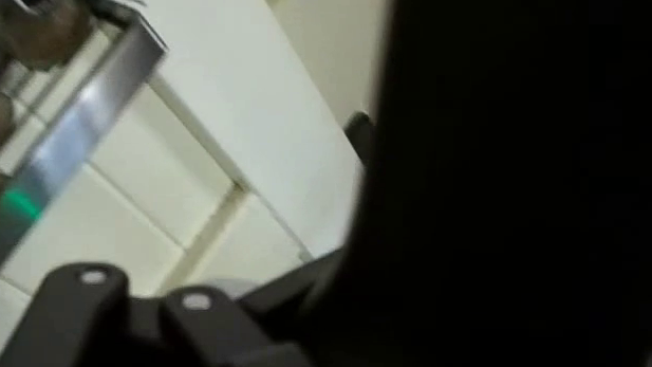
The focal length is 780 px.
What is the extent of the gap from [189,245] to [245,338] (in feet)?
1.396

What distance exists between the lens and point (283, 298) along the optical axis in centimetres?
12.2

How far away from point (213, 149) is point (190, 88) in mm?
63

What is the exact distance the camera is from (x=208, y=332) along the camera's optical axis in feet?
0.376

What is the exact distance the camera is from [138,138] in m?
0.448

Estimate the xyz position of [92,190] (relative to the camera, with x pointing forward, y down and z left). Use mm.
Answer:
(441, 4, 137)

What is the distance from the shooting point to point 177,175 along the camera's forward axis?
19.25 inches

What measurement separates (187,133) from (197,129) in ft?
0.033

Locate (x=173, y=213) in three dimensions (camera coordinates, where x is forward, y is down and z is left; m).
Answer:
(0.503, 0.020, 0.101)

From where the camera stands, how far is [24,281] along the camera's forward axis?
427 millimetres

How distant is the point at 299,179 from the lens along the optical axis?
1.827 feet

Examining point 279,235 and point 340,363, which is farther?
point 279,235

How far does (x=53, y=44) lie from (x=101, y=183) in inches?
4.68

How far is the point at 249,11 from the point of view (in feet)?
1.465

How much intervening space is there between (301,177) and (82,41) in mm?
236

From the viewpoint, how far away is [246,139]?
493 mm

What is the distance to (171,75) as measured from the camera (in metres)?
0.417

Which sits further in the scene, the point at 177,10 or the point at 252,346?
the point at 177,10

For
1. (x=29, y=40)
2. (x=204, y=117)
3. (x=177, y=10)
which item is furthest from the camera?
(x=204, y=117)

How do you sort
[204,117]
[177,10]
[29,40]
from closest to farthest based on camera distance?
[29,40]
[177,10]
[204,117]

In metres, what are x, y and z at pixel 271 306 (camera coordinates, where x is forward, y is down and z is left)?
(0.121, 0.019, 0.009)

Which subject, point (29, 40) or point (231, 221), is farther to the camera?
point (231, 221)

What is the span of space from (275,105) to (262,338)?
39.8 centimetres
